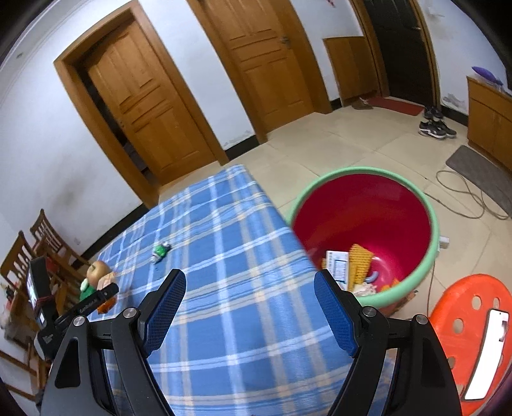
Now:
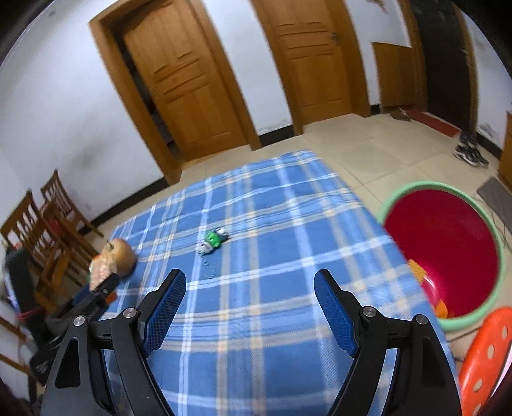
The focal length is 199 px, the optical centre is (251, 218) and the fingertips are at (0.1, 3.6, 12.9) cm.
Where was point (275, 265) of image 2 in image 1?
[197, 263]
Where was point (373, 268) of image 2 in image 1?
[268, 256]
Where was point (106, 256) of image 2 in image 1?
[90, 276]
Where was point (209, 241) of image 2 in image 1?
[157, 253]
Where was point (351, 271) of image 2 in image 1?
[250, 261]
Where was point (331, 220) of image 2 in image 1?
[241, 222]
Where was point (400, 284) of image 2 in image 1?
[292, 267]
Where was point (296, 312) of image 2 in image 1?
[207, 295]
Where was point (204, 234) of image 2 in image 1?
[156, 248]
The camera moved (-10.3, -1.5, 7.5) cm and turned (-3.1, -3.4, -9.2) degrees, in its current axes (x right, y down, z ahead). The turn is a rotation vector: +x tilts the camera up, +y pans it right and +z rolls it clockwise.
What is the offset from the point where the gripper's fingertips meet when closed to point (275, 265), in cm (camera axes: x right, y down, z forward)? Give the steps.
In image 1: (197, 263)
Lens distortion: small
Corrected for the turn = (197, 263) rotated by (3.1, 3.4, 9.2) degrees = (204, 243)
Disparity in x = 204 - 275 = -71 px
Pixels from centre = 204 - 251 = -47 px
Depth = (focal length * move right - pixels from centre * move ahead) / disparity = (199 * (-10.3) - (-47) * 7.5) / (-71) = (-2049.7 - (-352.5)) / (-71) = -1697.2 / (-71) = 23.9 cm
Right of the camera = (x - centre x) * depth / focal length = (275 - 251) * 23.9 / 199 = 2.9 cm
Down from the camera = (y - centre y) * depth / focal length = (265 - 218) * 23.9 / 199 = 5.6 cm
Offset = (right, down, depth) - fingertips = (2.9, 5.6, 23.9) - (0.1, 3.6, 12.9) = (2.8, 2.0, 11.0) cm
Between the fingers? no
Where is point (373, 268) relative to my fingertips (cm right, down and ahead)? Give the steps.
In image 1: (268, 256)
Lens distortion: too large to triangulate
Depth ≈ 18.3 cm
Right of the camera ≈ 13.4 cm
Down from the camera ≈ 5.4 cm
Offset = (right, down, depth) - fingertips = (13.4, 5.4, 18.3) - (0.1, 3.6, 12.9) = (13.3, 1.8, 5.4) cm
Between the fingers? no
